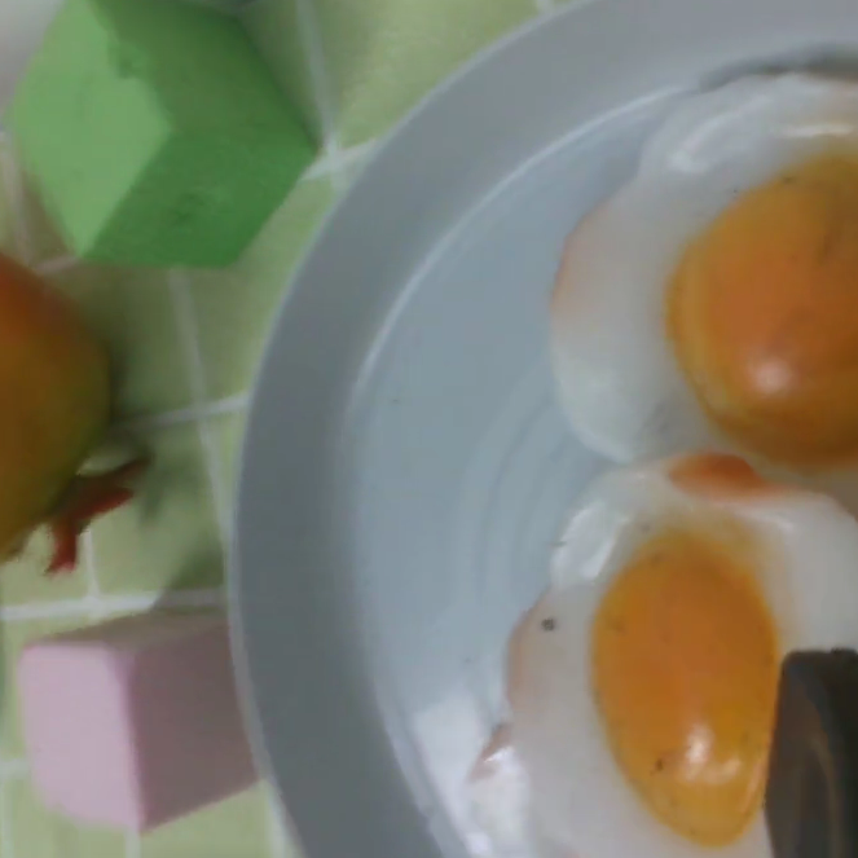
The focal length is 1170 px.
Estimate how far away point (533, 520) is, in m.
0.196
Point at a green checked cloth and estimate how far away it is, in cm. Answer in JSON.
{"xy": [364, 34], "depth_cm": 20.7}
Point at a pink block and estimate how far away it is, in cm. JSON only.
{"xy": [139, 756], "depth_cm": 21.9}
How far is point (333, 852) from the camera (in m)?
0.215
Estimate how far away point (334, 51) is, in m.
0.212
